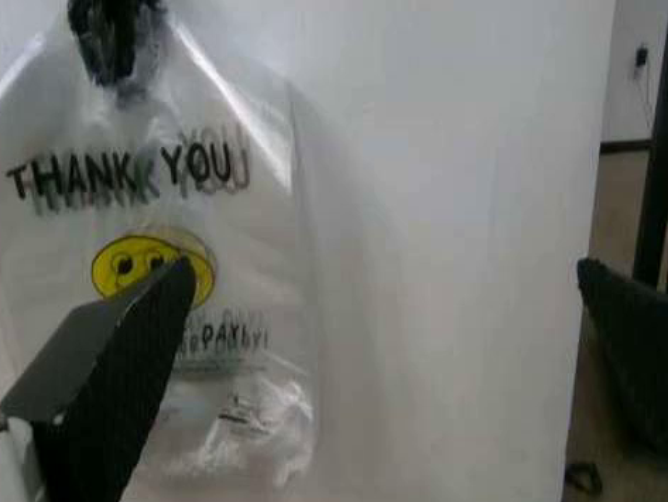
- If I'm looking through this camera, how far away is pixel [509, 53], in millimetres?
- Relative to the camera, pixel [509, 53] sits at a depth of 489 millimetres.
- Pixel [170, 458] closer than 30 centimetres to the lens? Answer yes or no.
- No
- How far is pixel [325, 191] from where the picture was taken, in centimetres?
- The distance from the camera to pixel [325, 191] is 51.4 centimetres.
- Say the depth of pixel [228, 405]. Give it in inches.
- Pixel [228, 405] is at a depth of 19.9 inches.
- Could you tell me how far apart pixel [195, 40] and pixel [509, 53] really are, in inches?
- From pixel [195, 40] to pixel [509, 53] it is 12.7 inches.
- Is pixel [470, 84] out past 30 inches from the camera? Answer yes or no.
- No
